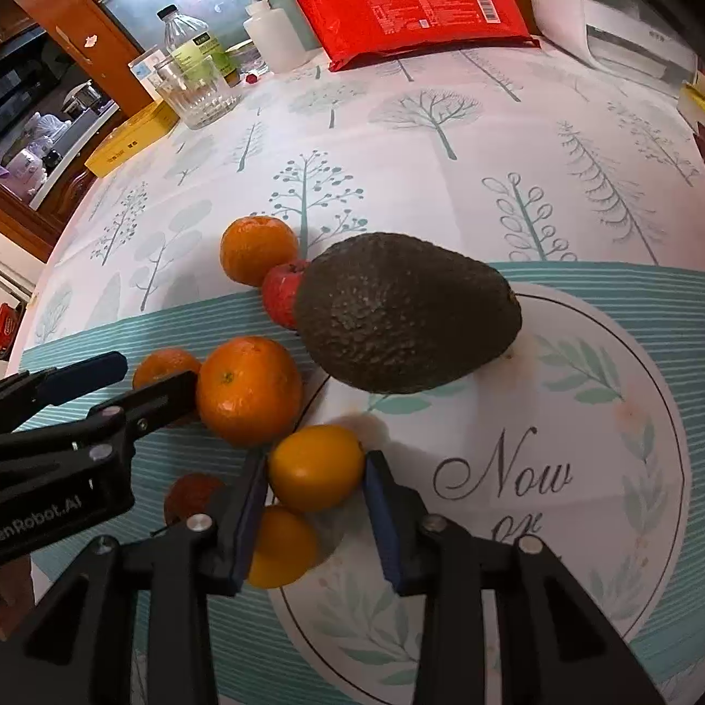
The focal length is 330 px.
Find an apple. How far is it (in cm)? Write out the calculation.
Pixel: (281, 282)
Opposite edges: (275, 323), (288, 262)
Apparent span = √((288 − 275)² + (323 − 262)²) = 62 px
Actual span ≈ 2.8 cm
Distance = focal length × actual span / apparent span = 330 × 2.8 / 62 = 14.9 cm
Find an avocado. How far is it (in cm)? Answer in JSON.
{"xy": [393, 312], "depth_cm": 9.4}
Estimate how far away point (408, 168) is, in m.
0.18
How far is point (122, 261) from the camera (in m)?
0.26
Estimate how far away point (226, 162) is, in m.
0.26
